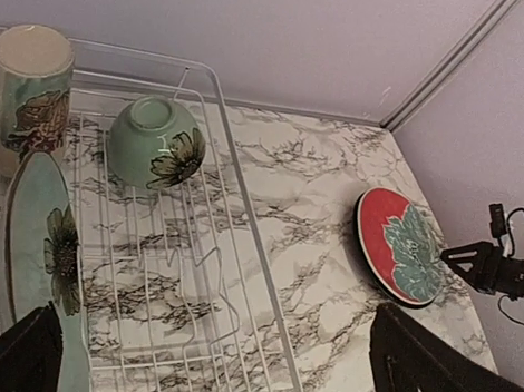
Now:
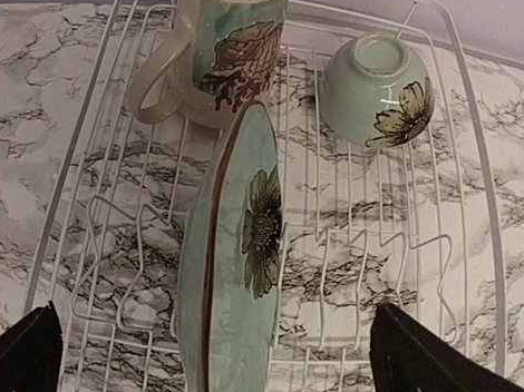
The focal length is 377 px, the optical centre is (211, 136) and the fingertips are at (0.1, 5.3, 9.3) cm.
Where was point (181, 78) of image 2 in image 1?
out of view
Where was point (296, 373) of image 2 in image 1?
[119, 380]
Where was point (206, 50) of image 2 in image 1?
[10, 115]
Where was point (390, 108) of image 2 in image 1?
[163, 155]
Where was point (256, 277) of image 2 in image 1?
[65, 298]
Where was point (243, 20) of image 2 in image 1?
[36, 90]
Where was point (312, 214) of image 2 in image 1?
[109, 248]
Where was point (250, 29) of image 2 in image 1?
[41, 97]
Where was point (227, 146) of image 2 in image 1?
[14, 182]
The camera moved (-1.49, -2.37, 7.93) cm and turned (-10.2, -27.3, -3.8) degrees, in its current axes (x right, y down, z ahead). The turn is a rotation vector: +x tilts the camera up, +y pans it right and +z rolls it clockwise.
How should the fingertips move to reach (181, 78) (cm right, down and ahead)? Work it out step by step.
In image 1: out of view, so can't triangulate
Depth by eye ≈ 29.5 cm
Right of the camera = (x − centre x) × depth / focal length = (181 − 211) × 29.5 / 377 = -2.3 cm
Down from the camera = (y − centre y) × depth / focal length = (78 − 136) × 29.5 / 377 = -4.5 cm
From the fingertips = (right, down, depth) − fingertips = (-2.3, -4.5, 29.5) − (0.1, 5.3, 9.3) = (-2.4, -9.8, 20.2) cm
Between the fingers? no
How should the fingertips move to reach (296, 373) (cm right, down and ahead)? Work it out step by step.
In image 1: (119, 380)
Lens distortion: significant, but it mostly cancels in the depth
With the camera's turn undone = (119, 380) rotated by (10.2, 27.3, 3.8) degrees = (290, 292)
Disparity in y = 292 − 373 = -81 px
Pixels from centre = 292 − 136 = 156 px
Depth = (focal length × move down − pixels from centre × move ahead) / disparity = (377 × (-2.37) − 156 × 7.93) / (-81) = (-893.49 − 1237.08) / (-81) = -2130.57 / (-81) = 26.3 cm
Right of the camera ≈ 7.0 cm
Down from the camera ≈ 19.5 cm
From the fingertips = (right, down, depth) − fingertips = (7.0, 19.5, 26.3) − (0.1, 5.3, 9.3) = (6.9, 14.2, 17.0) cm
Between the fingers? no
